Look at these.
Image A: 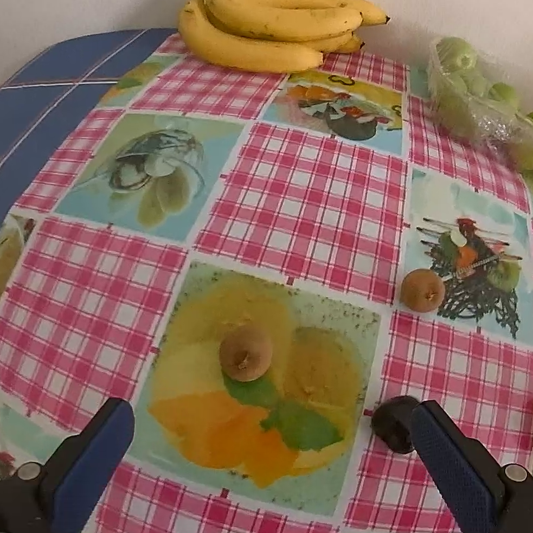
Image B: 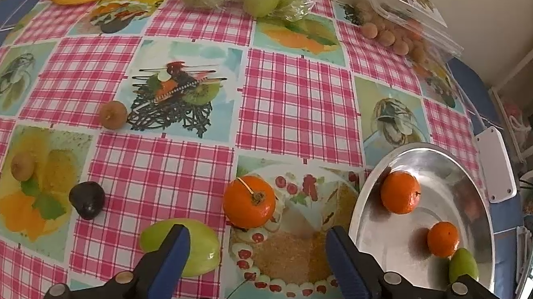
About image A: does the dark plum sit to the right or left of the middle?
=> right
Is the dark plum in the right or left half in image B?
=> left
